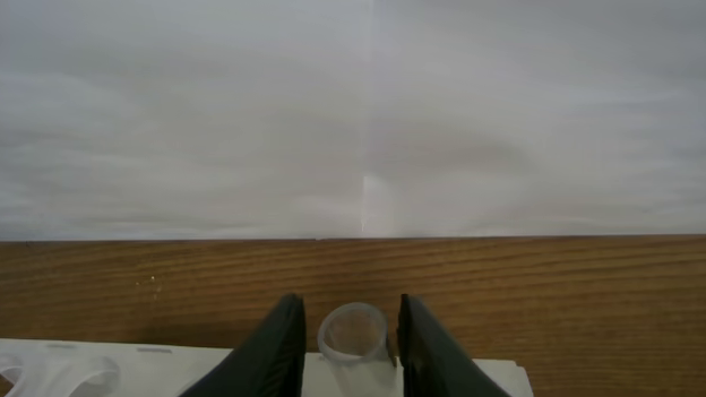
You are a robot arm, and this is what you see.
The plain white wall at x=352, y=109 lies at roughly 23.0 centimetres from the camera.
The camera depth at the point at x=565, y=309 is 24.2 centimetres.
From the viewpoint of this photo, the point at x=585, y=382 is 20.6 centimetres away.
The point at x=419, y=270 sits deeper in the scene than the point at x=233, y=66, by 5.6 centimetres.
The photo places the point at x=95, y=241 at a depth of 29.1 centimetres.
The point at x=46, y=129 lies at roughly 23.4 centimetres from the camera.
